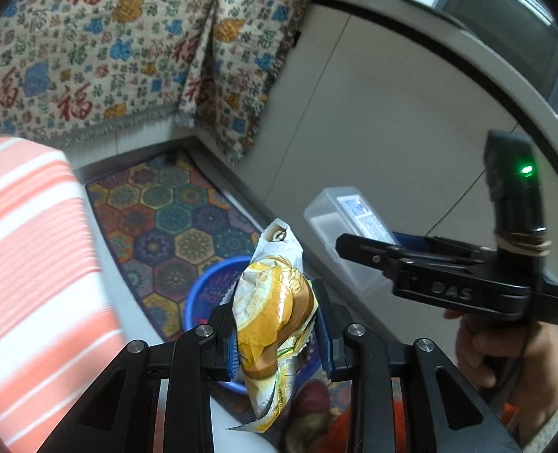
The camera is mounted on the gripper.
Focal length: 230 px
### For the log: distance between point (257, 390) and point (331, 50), in centimeters? No need to be exact. Write numbers in words.
Sixty centimetres.

### Compute the depth of point (374, 296) in camera coordinates. [centimeters] No need to be exact. Write numbers in words.
Sixty-two centimetres.

### What's the depth to point (323, 136), in centimeters? No need to be exact. Write numbers in words.
Fifty-four centimetres.

